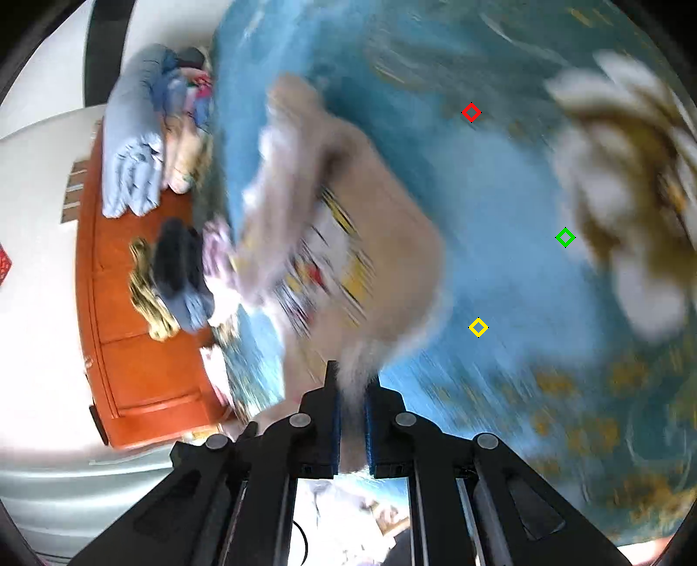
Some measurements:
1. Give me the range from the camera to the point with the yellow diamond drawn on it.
16.0 centimeters
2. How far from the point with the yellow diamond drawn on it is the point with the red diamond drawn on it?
14.3 centimeters
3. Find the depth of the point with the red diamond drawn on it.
13.0 centimeters
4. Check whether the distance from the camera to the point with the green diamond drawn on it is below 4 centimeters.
no
